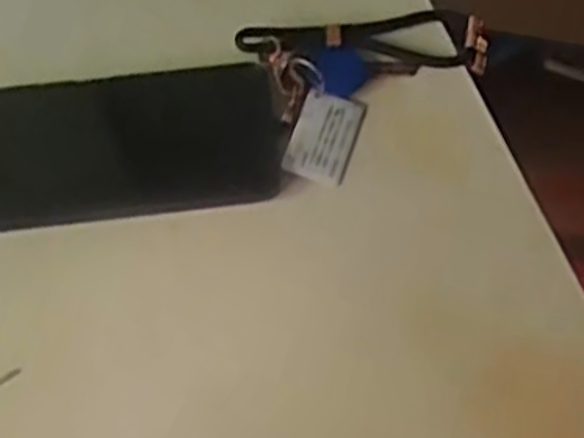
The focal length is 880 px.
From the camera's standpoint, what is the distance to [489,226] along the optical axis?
424 millimetres

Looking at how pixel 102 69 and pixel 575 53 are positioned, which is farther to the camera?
pixel 575 53

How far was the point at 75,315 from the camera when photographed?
404 millimetres

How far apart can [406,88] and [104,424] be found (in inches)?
8.77

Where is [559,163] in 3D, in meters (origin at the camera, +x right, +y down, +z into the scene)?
(0.279, -0.058, 0.901)

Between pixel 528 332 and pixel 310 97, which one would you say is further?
pixel 310 97

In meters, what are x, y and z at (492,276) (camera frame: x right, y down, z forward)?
(0.095, 0.027, 0.412)

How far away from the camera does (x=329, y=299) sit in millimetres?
405

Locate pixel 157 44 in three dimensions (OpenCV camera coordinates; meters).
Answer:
(-0.073, -0.095, 0.480)

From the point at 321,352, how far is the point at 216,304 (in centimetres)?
5.2

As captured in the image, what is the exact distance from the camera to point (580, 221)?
953 mm

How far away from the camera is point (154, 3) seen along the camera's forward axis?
493 mm

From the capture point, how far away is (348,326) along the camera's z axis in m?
0.399

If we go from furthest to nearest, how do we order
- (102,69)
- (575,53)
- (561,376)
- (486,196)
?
(575,53) → (102,69) → (486,196) → (561,376)

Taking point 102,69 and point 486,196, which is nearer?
point 486,196

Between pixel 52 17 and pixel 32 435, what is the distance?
9.28 inches

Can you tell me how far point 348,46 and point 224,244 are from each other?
133 mm

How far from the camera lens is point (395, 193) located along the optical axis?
0.435 meters

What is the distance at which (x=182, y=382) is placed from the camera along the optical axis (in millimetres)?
389

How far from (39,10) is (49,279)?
17.4 centimetres

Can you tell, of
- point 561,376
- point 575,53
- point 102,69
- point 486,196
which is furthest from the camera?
point 575,53

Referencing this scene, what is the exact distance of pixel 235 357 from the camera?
0.391 m

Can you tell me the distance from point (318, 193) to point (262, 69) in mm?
73
